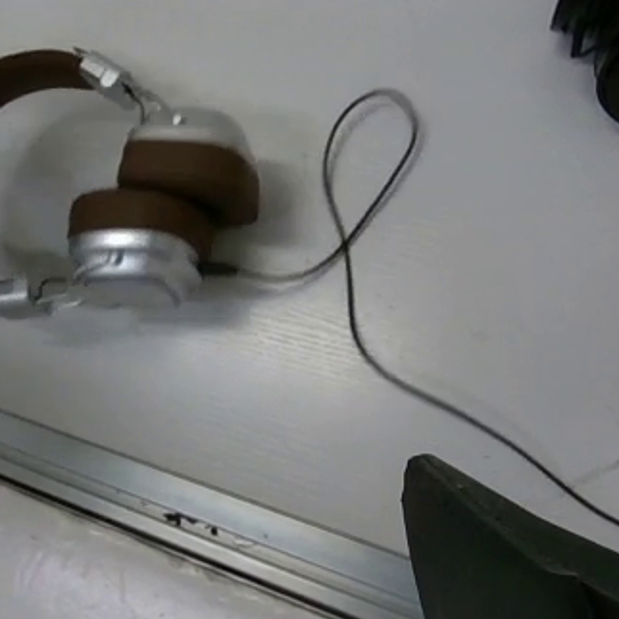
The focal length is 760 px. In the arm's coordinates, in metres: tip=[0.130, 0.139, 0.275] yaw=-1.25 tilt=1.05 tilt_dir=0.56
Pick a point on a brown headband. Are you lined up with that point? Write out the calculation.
Brown headband: at (10, 79)
Going straight down, the gripper lands at: (398, 473)
Offset right in the image ≈ -0.206 m
Offset up in the image ≈ 0.227 m
Image right, in the arm's axes = (cos(yaw), sin(yaw)) = (cos(-1.25), sin(-1.25)) = (0.315, -0.949)
Image up, in the arm's axes = (-sin(yaw), cos(yaw)) = (0.949, 0.315)
Move = offset right * image right + offset up * image up = -0.206 * (0.315, -0.949) + 0.227 * (0.949, 0.315) = (0.151, 0.267) m
Target = tip + move = (0.130, 0.139) + (0.151, 0.267) = (0.281, 0.406) m
Distance to move = sqrt(0.151^2 + 0.267^2) = 0.307 m
Lined up (within 0.02 m)? 0.307 >= 0.02, so no
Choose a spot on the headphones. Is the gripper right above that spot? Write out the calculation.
Headphones: at (143, 233)
Going straight down, the gripper lands at: (398, 473)
Offset right in the image ≈ -0.111 m
Offset up in the image ≈ 0.119 m
Image right, in the arm's axes = (cos(yaw), sin(yaw)) = (cos(-1.25), sin(-1.25)) = (0.315, -0.949)
Image up, in the arm's axes = (-sin(yaw), cos(yaw)) = (0.949, 0.315)
Move = offset right * image right + offset up * image up = -0.111 * (0.315, -0.949) + 0.119 * (0.949, 0.315) = (0.078, 0.143) m
Target = tip + move = (0.130, 0.139) + (0.078, 0.143) = (0.208, 0.282) m
Distance to move = sqrt(0.078^2 + 0.143^2) = 0.163 m
Lined up (within 0.02 m)? 0.163 >= 0.02, so no
